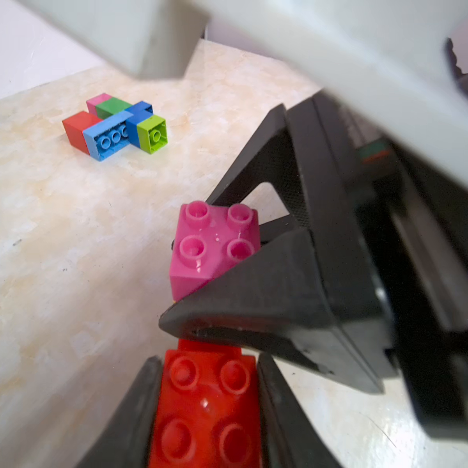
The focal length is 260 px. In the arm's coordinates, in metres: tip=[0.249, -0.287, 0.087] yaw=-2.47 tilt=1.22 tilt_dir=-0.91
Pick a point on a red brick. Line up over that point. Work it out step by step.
Red brick: at (204, 406)
Where the gripper would land: (205, 372)
Error right in the image ≈ 0.000 m
Error up in the image ≈ -0.011 m
Image right, in the arm's axes = (cos(yaw), sin(yaw)) = (cos(-2.47), sin(-2.47)) = (-0.783, -0.622)
Image up, in the arm's axes = (-sin(yaw), cos(yaw)) = (0.622, -0.783)
Move = error right * image right + error up * image up = 0.000 * (-0.783, -0.622) + (-0.011) * (0.622, -0.783) = (-0.007, 0.009) m
Target = tip + move = (0.249, -0.287) + (-0.007, 0.009) = (0.242, -0.278) m
Distance to move = sqrt((-0.007)^2 + 0.009^2) = 0.011 m
Already lined up (within 0.02 m)? 0.011 < 0.02, so yes
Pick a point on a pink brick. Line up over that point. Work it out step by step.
Pink brick: at (211, 246)
Where the gripper would land: (205, 372)
Error right in the image ≈ 0.001 m
Error up in the image ≈ 0.031 m
Image right, in the arm's axes = (cos(yaw), sin(yaw)) = (cos(-2.47), sin(-2.47)) = (-0.783, -0.622)
Image up, in the arm's axes = (-sin(yaw), cos(yaw)) = (0.622, -0.783)
Move = error right * image right + error up * image up = 0.001 * (-0.783, -0.622) + 0.031 * (0.622, -0.783) = (0.018, -0.025) m
Target = tip + move = (0.249, -0.287) + (0.018, -0.025) = (0.267, -0.312) m
Distance to move = sqrt(0.018^2 + (-0.025)^2) = 0.031 m
Already lined up (within 0.02 m)? 0.031 >= 0.02, so no
